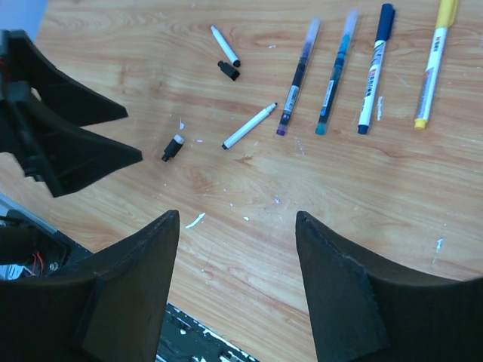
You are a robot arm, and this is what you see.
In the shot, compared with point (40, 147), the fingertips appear lower.
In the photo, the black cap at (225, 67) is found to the left of the gripper.
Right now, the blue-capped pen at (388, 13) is 11.6 inches from the gripper tips.
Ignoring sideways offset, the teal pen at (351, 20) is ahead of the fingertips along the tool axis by 10.1 inches.
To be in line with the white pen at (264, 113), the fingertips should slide 1.4 inches right.
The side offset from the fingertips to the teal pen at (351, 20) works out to 5.1 inches right.
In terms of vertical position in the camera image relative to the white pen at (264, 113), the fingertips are further down.
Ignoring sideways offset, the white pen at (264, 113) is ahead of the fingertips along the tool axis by 8.1 inches.
